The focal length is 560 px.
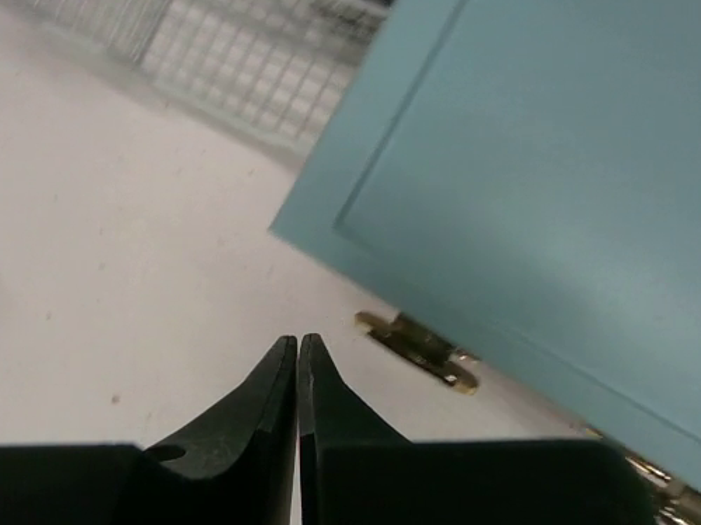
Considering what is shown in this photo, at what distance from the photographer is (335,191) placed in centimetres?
12.9

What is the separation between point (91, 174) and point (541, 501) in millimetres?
349

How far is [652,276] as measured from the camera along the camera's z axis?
11.1cm

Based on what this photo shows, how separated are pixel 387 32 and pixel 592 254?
0.067 meters

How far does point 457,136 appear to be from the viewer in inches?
4.87

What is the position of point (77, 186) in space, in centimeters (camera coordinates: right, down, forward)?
(-16.8, -4.7, 33.2)

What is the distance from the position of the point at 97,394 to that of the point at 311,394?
263 millimetres

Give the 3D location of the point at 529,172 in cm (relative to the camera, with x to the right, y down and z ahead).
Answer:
(3.8, -1.9, 11.9)

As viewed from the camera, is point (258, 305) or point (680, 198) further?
point (258, 305)

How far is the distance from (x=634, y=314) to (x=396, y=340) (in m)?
0.058

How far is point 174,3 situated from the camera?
1.058 feet

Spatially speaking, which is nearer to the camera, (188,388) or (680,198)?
(680,198)

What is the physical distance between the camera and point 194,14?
318 mm

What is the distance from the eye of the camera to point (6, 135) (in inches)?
13.86

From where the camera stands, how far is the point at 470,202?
0.399ft

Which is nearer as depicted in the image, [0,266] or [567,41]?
[567,41]

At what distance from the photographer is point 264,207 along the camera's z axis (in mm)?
296

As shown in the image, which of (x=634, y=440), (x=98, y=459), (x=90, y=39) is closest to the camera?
(x=98, y=459)

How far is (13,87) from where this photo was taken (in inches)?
13.93

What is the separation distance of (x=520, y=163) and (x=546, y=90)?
0.64 inches

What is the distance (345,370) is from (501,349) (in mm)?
167

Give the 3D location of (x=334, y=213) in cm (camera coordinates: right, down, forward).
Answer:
(-0.4, -1.1, 12.9)

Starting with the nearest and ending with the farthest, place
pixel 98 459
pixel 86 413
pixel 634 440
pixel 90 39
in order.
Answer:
pixel 98 459 < pixel 634 440 < pixel 86 413 < pixel 90 39
